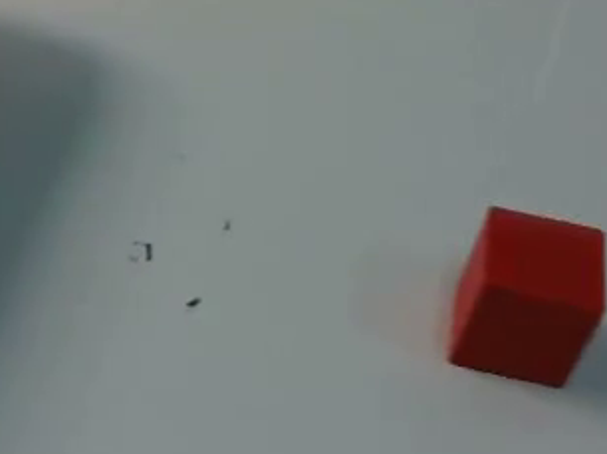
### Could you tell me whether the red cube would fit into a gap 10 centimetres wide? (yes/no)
Yes

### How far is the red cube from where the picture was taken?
About 47.9 centimetres

